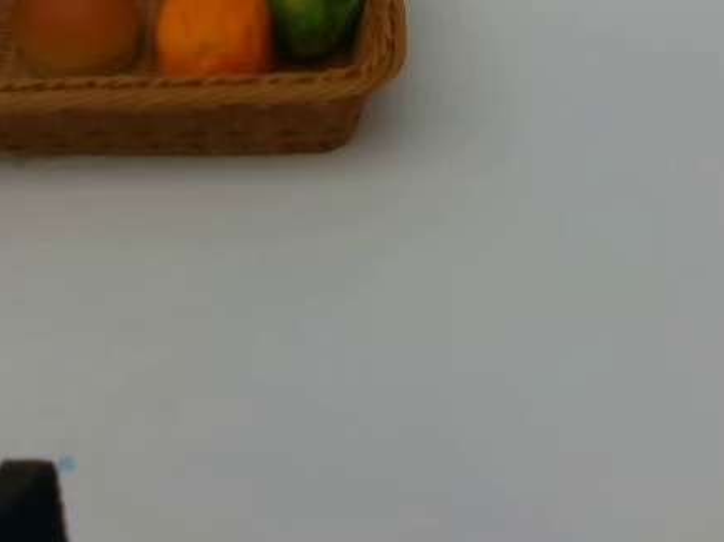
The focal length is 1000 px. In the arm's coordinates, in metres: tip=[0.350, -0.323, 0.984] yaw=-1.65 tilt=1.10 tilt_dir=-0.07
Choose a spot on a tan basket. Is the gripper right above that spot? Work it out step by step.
Tan basket: pixel (130, 114)
Spot straight below the gripper: below the picture
Offset right in the picture: about -0.136 m
Offset up in the picture: about 0.315 m
Picture right, in the arm's axes = (cos(yaw), sin(yaw)) = (cos(-1.65), sin(-1.65)) = (-0.079, -0.997)
Picture up, in the arm's axes = (-sin(yaw), cos(yaw)) = (0.997, -0.079)
Move = offset right * picture right + offset up * picture up = -0.136 * (-0.079, -0.997) + 0.315 * (0.997, -0.079) = (0.325, 0.111) m
Goal = tip + move = (0.350, -0.323) + (0.325, 0.111) = (0.675, -0.212) m
Length of the move = sqrt(0.325^2 + 0.111^2) = 0.343 m
Lined up (within 0.02 m)? 0.343 >= 0.02, so no
